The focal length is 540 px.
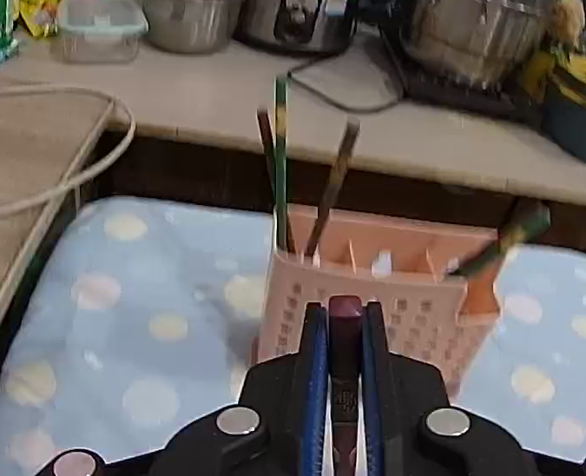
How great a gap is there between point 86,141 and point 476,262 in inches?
17.13

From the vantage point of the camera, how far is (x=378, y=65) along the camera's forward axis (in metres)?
1.02

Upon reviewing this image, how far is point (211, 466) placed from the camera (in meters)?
0.07

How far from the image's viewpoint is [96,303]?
474mm

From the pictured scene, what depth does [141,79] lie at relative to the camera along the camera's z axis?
0.77 meters

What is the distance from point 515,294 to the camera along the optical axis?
584 mm

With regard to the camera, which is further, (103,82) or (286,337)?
(103,82)

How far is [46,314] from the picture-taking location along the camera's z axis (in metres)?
0.45

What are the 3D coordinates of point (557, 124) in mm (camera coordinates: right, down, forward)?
(486, -202, 880)

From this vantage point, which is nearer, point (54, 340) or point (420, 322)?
point (420, 322)

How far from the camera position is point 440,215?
911 millimetres

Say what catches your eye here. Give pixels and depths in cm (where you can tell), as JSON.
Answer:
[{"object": "blue spotted tablecloth", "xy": [134, 336], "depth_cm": 45.5}, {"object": "counter", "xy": [204, 102], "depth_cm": 75.1}, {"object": "pink perforated utensil basket", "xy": [412, 310], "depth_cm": 37.9}, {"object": "dark red chopstick", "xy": [343, 449]}]

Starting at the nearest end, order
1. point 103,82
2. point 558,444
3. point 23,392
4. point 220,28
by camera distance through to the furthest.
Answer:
point 23,392
point 558,444
point 103,82
point 220,28

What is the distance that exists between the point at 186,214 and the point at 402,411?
547 mm

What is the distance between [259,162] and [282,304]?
1.641 feet

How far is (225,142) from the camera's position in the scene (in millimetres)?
690

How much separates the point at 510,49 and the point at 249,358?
0.71m

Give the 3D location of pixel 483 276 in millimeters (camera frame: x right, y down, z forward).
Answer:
(159, 35, 428)
